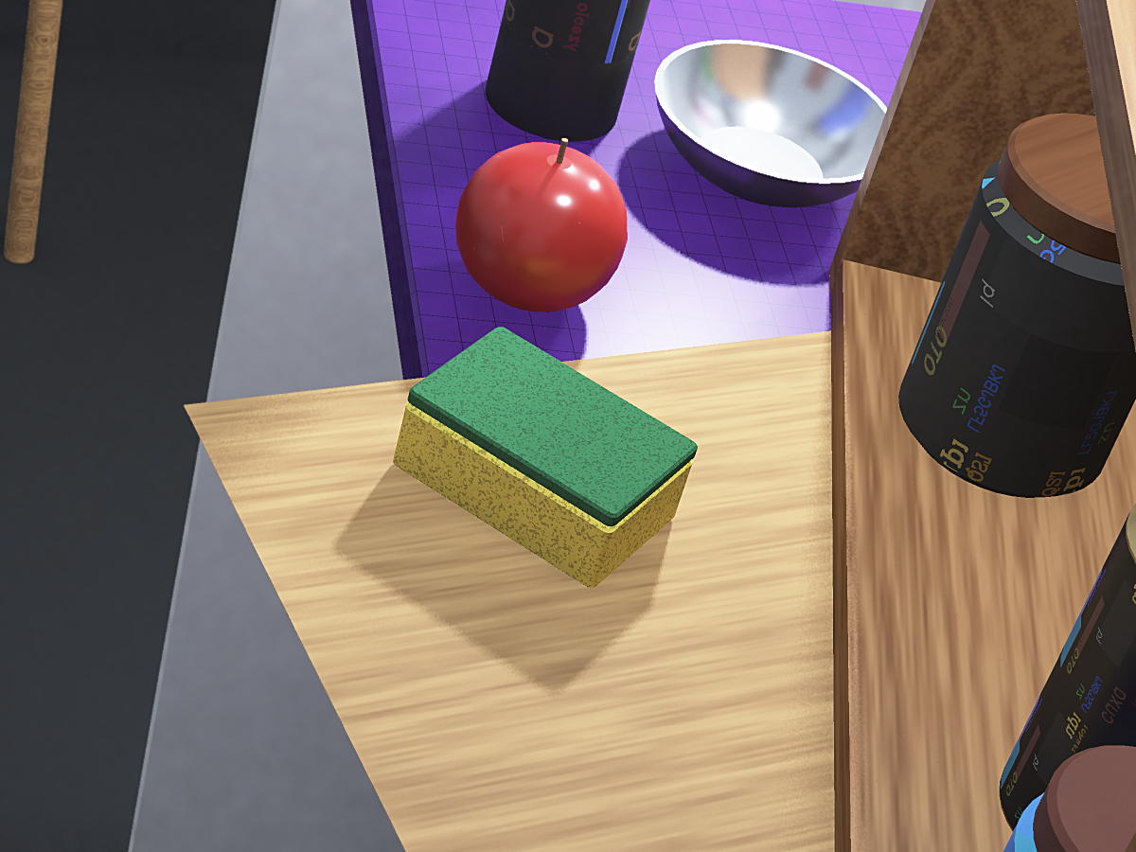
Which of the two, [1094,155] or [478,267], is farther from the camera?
[478,267]

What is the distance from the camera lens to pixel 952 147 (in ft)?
3.240

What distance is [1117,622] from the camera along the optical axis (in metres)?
0.728

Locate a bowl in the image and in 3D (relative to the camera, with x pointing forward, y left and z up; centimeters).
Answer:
[768, 121], at (111.8, -9.0, 13.7)

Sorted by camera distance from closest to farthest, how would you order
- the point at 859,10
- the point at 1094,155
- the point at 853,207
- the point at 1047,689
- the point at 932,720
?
the point at 1047,689 < the point at 932,720 < the point at 1094,155 < the point at 853,207 < the point at 859,10

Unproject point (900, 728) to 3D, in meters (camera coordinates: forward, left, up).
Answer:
(0.816, -0.109, -0.099)

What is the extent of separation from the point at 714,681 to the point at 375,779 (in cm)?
13.1

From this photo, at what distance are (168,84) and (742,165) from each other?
170.2 cm

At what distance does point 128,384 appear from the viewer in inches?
88.55

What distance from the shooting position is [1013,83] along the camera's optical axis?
968 millimetres

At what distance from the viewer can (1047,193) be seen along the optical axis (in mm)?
855

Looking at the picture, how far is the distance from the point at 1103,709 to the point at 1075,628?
0.095 feet

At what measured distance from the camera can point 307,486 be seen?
86.8 cm

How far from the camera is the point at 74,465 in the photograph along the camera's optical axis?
7.055 ft

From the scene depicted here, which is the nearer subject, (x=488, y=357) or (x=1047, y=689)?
(x=1047, y=689)

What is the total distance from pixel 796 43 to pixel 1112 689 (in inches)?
20.94

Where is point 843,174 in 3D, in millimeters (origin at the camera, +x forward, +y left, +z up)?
(1092, -121, 110)

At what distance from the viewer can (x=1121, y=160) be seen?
643 millimetres
